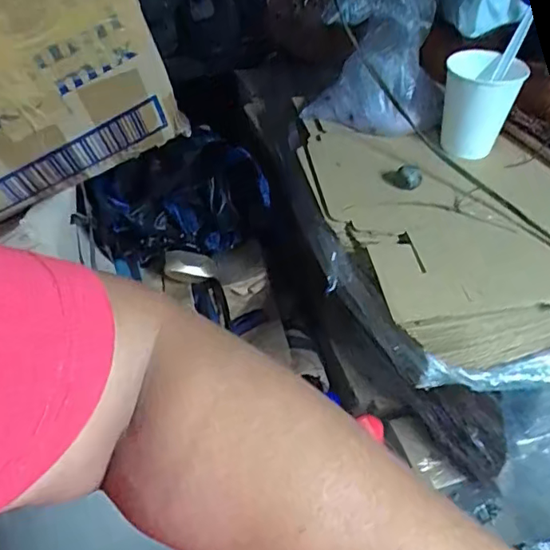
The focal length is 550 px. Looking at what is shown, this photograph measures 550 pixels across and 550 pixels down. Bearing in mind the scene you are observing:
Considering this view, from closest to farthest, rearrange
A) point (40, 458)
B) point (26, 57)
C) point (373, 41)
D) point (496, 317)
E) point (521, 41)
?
1. point (40, 458)
2. point (26, 57)
3. point (496, 317)
4. point (521, 41)
5. point (373, 41)

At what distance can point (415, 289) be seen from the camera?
43.3 centimetres

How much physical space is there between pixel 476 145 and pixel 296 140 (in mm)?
181

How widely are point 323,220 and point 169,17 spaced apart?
514 millimetres

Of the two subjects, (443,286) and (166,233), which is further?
(166,233)

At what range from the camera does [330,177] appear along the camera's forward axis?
519 mm

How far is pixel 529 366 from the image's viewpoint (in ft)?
1.394

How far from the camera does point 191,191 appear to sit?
21.44 inches

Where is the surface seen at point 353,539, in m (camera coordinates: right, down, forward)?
(0.028, 0.092, 0.200)

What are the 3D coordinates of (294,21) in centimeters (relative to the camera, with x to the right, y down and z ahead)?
(2.6, -34.5, 73.8)

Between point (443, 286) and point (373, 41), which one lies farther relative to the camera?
point (373, 41)

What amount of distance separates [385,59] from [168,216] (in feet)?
0.893

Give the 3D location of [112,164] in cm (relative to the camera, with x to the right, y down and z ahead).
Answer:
(-14.1, -9.7, 47.8)

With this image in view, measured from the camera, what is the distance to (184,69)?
2.641ft

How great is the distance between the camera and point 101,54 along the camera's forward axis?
388mm

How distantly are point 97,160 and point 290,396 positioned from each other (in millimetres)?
323

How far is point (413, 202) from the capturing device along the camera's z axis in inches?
19.44

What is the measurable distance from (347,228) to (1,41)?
11.57 inches

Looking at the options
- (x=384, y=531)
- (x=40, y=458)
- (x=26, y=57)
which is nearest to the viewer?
(x=40, y=458)

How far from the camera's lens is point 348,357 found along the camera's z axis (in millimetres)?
694

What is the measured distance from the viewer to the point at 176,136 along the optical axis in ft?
1.629

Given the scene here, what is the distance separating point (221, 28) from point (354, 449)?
2.360ft

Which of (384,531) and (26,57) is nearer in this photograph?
(384,531)
